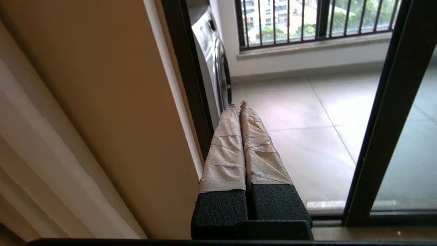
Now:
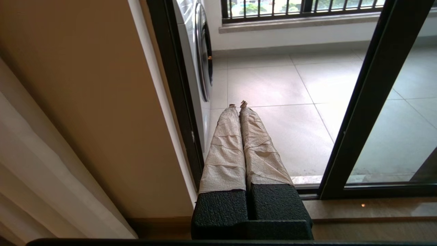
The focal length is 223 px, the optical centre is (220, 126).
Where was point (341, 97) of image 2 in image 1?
[362, 119]
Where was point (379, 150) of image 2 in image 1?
[407, 173]
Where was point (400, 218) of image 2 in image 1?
out of view
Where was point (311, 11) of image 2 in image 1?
[326, 35]
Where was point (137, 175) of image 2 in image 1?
[163, 201]
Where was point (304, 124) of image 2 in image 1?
[324, 147]
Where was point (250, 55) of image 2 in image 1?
[267, 79]
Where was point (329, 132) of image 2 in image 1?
[351, 155]
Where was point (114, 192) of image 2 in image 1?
[141, 217]
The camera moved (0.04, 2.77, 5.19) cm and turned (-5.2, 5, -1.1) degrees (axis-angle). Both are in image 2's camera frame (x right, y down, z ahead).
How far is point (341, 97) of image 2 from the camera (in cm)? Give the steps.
Same point in image 1: (362, 119)
Lens distortion: small
With the camera's turn undone = (362, 119) rotated by (5.2, -5, 1.1) degrees = (337, 102)
Shift in y = 102 − 97 = 5 px, too small to triangulate
Estimated depth ≈ 160.8 cm
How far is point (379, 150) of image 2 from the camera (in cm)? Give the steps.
Same point in image 1: (407, 173)
Lens distortion: small
With the camera's turn undone = (407, 173) rotated by (5.2, -5, 1.1) degrees = (373, 153)
Shift in x = 373 − 379 = -6 px, too small to triangulate
Estimated depth ≈ 126.7 cm
